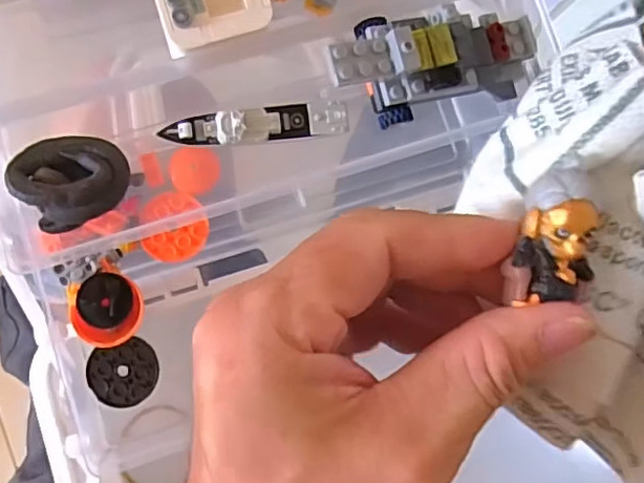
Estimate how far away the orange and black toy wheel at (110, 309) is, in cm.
26.4
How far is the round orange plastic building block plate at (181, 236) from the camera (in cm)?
28.1
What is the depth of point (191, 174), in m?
0.28
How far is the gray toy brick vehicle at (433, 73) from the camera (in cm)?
24.8
